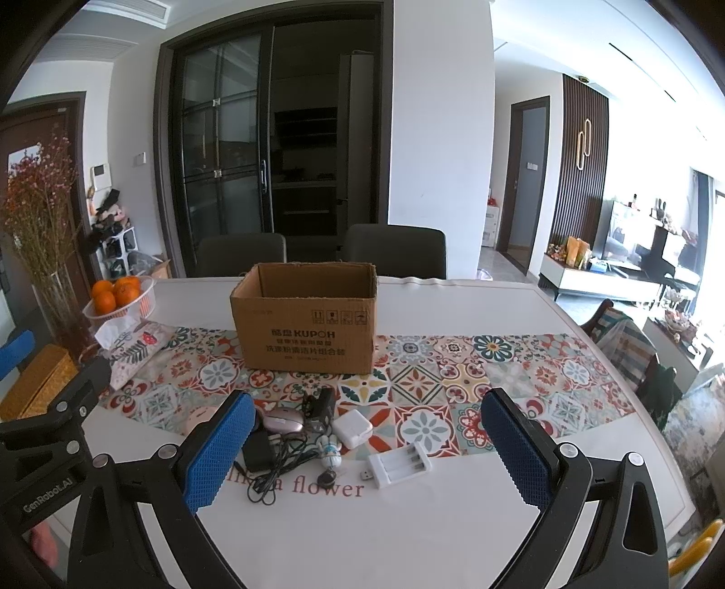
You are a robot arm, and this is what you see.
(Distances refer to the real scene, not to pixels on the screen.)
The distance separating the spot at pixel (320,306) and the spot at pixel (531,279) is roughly 296.7 cm.
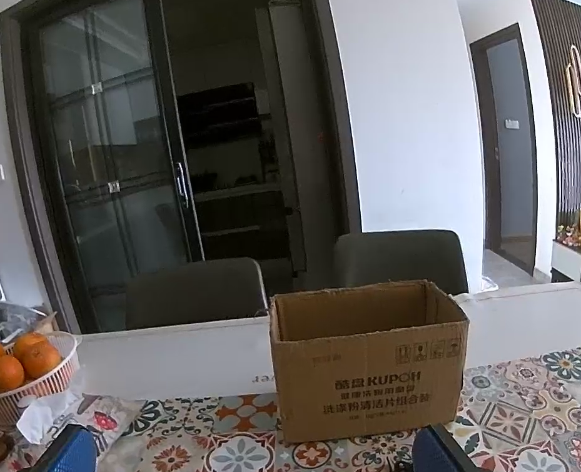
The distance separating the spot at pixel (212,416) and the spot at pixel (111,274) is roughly 150.9 cm.
